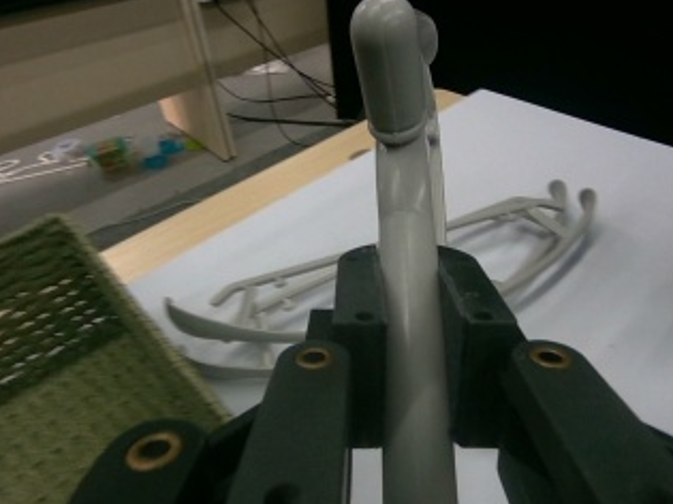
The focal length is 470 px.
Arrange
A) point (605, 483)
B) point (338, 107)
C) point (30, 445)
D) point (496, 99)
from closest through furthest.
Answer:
1. point (605, 483)
2. point (30, 445)
3. point (496, 99)
4. point (338, 107)

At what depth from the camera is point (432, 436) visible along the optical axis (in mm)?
80

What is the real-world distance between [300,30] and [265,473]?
195.2cm

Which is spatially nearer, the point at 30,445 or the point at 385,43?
the point at 385,43

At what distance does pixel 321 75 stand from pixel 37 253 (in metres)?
1.962

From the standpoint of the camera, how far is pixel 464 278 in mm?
92

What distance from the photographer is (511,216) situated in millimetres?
484

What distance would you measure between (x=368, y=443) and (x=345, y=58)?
1655 millimetres

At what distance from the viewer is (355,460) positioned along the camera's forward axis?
0.312 m

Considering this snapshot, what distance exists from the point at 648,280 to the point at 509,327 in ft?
1.362

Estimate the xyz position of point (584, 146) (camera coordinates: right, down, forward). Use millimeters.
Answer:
(320, -136, 576)

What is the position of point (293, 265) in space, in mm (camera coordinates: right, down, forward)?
(-38, 13, 423)

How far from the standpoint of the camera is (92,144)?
2.124m

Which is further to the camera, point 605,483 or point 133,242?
point 133,242

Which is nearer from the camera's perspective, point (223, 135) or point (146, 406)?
point (146, 406)

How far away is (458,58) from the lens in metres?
1.307

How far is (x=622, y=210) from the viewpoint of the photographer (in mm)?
476

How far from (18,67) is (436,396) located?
5.517 ft

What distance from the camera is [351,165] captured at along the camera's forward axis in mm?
592

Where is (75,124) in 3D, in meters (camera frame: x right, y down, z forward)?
(-0.843, -0.413, 1.551)

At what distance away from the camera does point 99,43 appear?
1.464m

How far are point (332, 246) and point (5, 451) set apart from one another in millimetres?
305

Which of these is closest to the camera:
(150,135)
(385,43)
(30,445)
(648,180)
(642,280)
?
(385,43)
